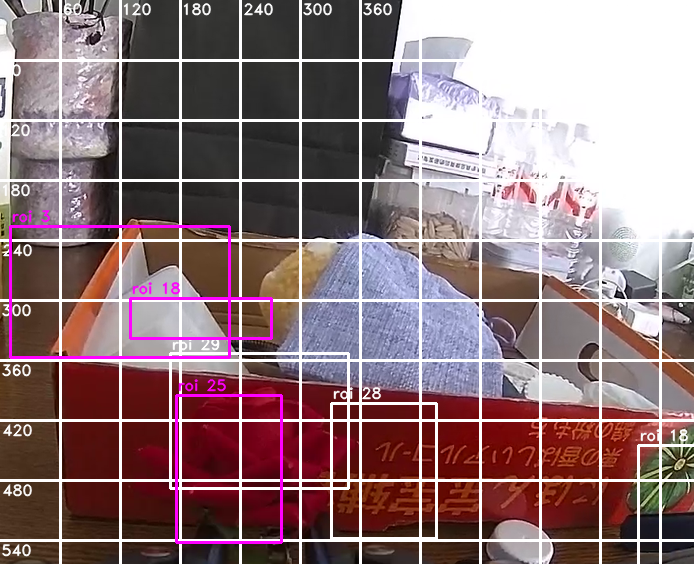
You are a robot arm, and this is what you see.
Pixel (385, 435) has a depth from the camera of 208 mm.
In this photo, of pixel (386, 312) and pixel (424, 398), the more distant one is pixel (386, 312).
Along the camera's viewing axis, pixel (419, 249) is 608 mm out.
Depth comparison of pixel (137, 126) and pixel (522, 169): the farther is pixel (522, 169).
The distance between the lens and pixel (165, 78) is 522 mm.
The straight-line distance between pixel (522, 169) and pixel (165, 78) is 420 mm.
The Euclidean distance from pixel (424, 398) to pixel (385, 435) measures 20 mm.
